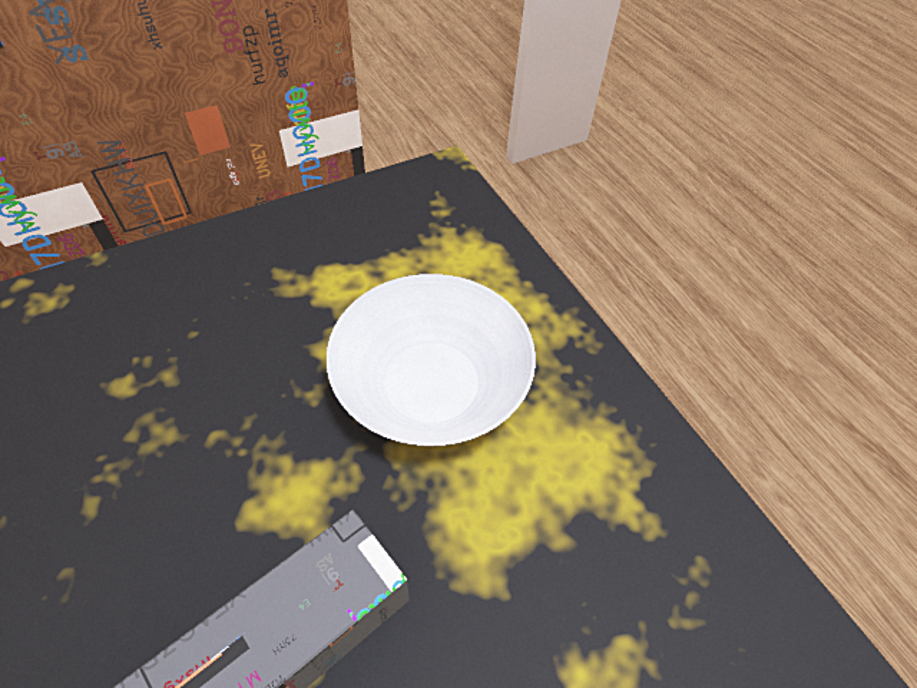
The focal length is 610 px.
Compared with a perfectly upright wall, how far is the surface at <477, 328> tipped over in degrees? 44°
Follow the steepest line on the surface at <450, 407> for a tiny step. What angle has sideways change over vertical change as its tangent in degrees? 89°
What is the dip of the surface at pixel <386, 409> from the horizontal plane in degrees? 44°
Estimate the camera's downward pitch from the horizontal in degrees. 54°
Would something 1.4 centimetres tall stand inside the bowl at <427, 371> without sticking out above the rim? yes
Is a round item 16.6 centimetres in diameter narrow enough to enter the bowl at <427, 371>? no
